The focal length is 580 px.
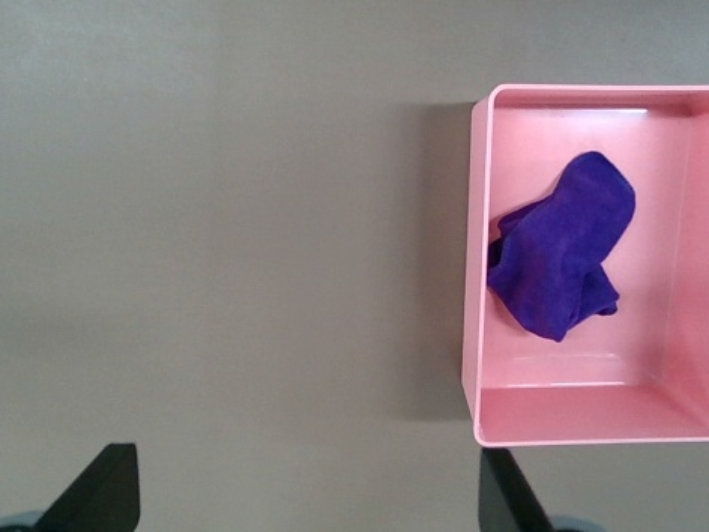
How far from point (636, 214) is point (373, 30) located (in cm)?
32.4

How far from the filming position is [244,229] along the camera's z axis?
22.87 inches

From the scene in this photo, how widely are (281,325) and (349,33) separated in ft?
0.974

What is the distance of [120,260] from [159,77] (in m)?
0.186

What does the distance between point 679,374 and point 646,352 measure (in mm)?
38

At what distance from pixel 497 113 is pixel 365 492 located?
1.421 ft

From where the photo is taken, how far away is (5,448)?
2.077 feet

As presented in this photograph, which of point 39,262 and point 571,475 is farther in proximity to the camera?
point 571,475

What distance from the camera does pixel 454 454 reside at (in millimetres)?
651

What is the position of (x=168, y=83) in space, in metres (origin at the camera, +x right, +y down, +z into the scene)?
(-0.176, -0.174, 0.546)

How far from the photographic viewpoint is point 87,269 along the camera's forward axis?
0.587 metres

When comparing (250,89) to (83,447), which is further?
(83,447)

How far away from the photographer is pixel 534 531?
115 millimetres

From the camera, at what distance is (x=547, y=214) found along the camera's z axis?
1.844 ft

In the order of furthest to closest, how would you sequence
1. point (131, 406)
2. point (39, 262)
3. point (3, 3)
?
point (131, 406), point (39, 262), point (3, 3)

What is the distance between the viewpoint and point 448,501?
665 millimetres

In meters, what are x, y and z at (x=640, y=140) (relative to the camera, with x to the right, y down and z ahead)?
(0.286, -0.125, 0.574)

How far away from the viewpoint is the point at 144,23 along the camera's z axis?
0.533 meters

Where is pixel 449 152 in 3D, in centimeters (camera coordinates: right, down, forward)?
(9.4, -11.2, 57.2)

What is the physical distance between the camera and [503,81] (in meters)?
0.558

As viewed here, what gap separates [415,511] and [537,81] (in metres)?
0.483

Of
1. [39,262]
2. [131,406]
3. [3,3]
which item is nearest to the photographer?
[3,3]

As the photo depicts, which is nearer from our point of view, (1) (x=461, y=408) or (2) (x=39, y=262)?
(2) (x=39, y=262)
